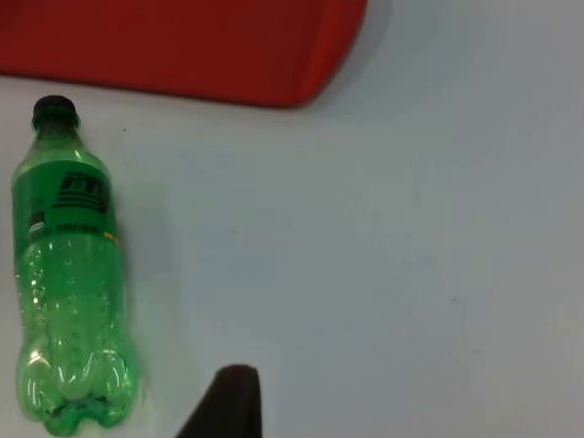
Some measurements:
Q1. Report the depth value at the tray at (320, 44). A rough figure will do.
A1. About 61cm.

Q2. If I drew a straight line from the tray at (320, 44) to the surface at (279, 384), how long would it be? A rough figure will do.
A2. About 30cm.

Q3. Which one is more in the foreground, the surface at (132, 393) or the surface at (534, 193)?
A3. The surface at (132, 393).

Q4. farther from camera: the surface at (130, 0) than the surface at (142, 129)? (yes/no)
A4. Yes.

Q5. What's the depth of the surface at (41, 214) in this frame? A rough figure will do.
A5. About 44cm.

